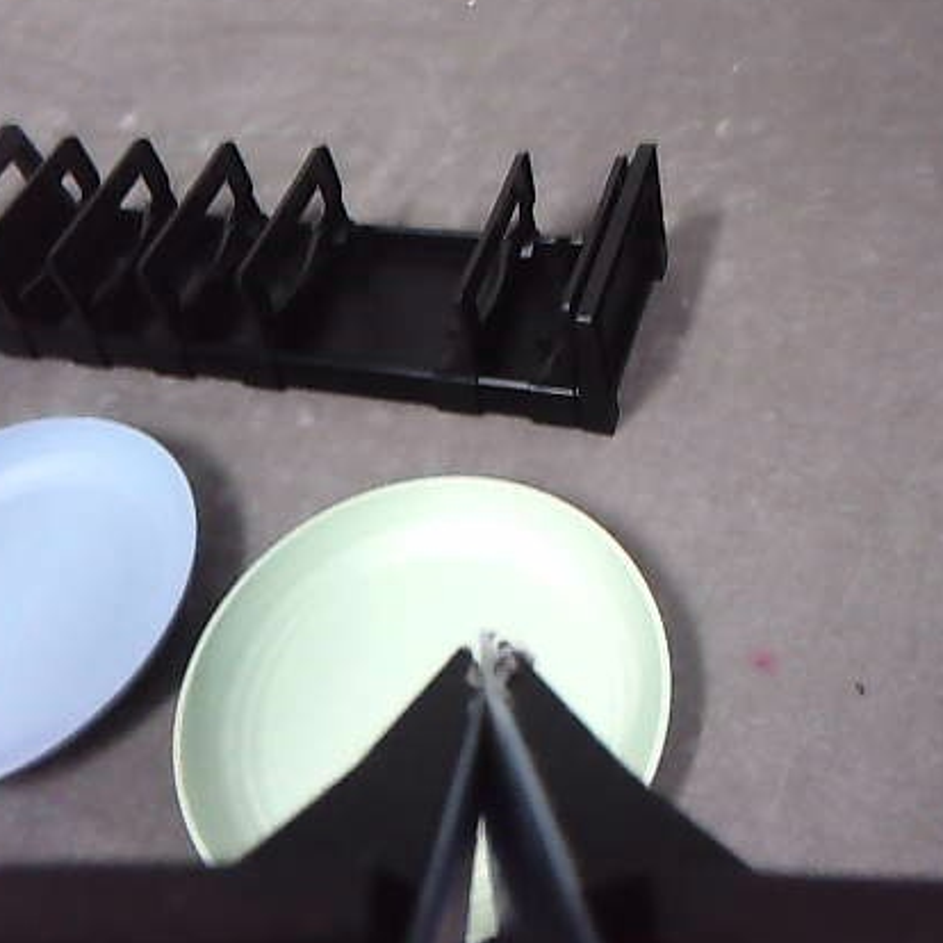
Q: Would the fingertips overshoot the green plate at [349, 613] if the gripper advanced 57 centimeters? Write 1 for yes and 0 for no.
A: 1
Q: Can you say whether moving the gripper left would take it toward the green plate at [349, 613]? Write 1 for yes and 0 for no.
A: 1
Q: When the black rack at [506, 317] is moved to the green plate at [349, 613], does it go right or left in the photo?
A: Left
